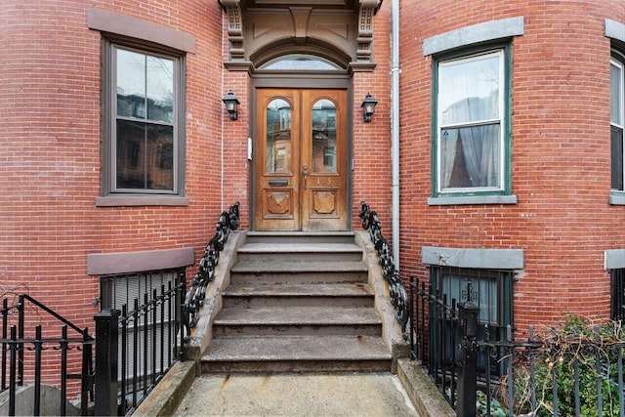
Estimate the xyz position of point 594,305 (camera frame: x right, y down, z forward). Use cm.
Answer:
(386, 133, 498)

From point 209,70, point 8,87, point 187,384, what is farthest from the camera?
point 209,70

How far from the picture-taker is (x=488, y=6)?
5211 mm

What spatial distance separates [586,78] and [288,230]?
497 cm

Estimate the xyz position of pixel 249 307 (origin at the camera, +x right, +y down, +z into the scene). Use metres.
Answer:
(-0.81, 1.26, 4.64)

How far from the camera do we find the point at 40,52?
15.6ft

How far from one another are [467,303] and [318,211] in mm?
3867

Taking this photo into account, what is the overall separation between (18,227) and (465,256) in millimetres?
6034

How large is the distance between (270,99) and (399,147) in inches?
96.8

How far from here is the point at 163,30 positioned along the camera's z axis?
210 inches

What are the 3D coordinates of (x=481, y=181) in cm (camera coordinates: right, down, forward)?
(252, -41, 539)

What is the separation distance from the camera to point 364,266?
204 inches

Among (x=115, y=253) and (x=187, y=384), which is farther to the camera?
(x=115, y=253)

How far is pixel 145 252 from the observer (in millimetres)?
5137

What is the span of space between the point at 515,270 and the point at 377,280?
1999 mm

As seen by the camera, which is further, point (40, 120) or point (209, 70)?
point (209, 70)

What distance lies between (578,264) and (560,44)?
9.87ft

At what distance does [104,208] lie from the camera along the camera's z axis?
4.97m

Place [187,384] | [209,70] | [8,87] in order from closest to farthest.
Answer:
[187,384], [8,87], [209,70]

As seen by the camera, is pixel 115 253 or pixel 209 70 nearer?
pixel 115 253

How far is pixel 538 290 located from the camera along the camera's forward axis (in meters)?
4.95

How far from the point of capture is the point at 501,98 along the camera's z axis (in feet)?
17.3

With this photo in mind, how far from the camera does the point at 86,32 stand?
4883mm
